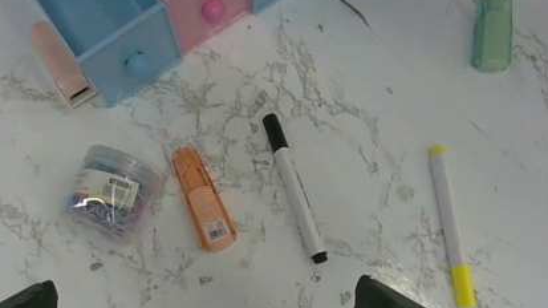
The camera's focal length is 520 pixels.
After spinning the image half a turn, is the green eraser on the right-hand side?
Options: yes | no
=> no
The green eraser would vanish from the frame earliest under a pan in which direction, right or left?
Options: left | right
=> left
